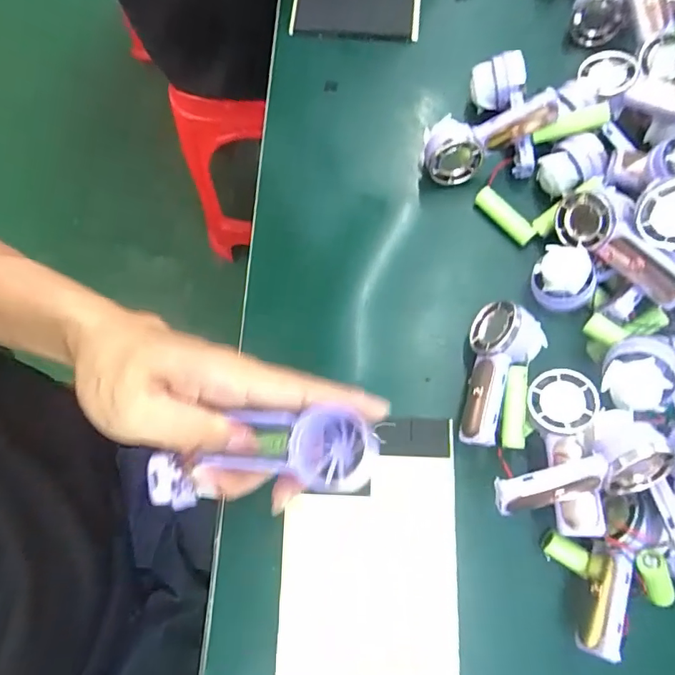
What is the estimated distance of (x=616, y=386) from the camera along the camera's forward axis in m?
0.285

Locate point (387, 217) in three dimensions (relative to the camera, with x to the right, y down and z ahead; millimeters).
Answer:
(38, -89, 372)

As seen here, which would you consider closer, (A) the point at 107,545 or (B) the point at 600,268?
(B) the point at 600,268

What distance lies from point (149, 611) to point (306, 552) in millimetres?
198

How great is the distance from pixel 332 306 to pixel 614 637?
0.252 metres

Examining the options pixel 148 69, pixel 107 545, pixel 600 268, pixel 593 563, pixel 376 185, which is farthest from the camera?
pixel 148 69

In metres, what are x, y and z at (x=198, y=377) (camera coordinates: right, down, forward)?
(-0.070, 0.020, 0.249)

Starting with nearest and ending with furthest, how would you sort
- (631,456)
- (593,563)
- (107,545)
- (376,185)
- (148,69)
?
(631,456), (593,563), (376,185), (107,545), (148,69)

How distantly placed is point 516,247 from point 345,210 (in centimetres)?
13.0

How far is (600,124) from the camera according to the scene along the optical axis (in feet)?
1.126

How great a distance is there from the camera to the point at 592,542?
0.291 metres

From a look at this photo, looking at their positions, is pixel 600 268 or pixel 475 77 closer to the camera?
pixel 600 268

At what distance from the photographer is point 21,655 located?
0.993 feet

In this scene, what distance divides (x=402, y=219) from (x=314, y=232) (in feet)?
0.219

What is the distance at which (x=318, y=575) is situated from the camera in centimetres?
30.9

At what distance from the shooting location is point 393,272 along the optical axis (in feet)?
1.180

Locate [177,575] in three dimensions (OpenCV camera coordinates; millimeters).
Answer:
(-135, 201, 420)

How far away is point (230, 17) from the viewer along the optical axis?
2.273 feet

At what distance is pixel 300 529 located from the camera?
0.314 metres

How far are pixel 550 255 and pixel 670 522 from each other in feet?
0.551

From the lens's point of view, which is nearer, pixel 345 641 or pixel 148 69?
pixel 345 641

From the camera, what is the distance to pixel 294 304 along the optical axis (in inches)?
14.26

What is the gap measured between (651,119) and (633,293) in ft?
0.480
